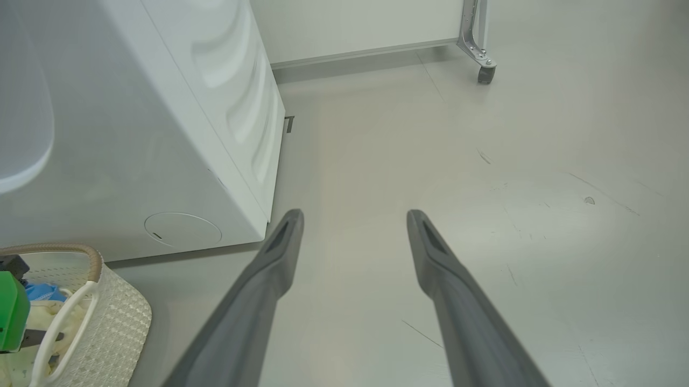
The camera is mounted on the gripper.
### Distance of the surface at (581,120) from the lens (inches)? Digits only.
20.3

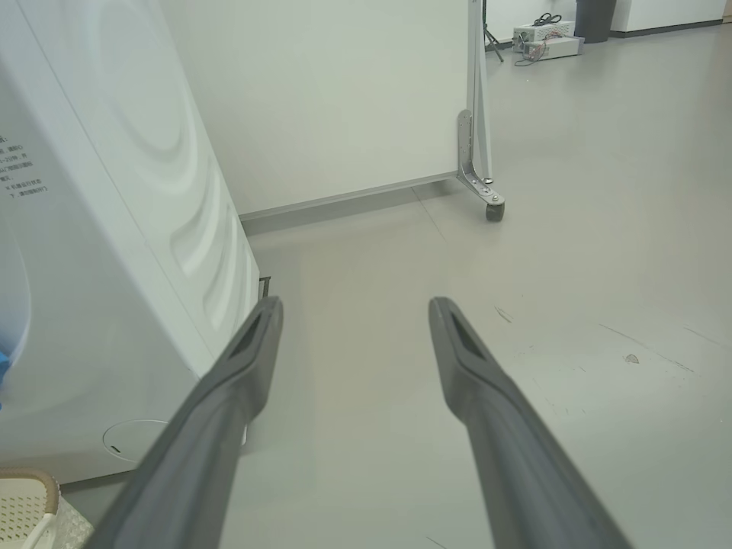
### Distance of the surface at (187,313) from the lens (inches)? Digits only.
14.2

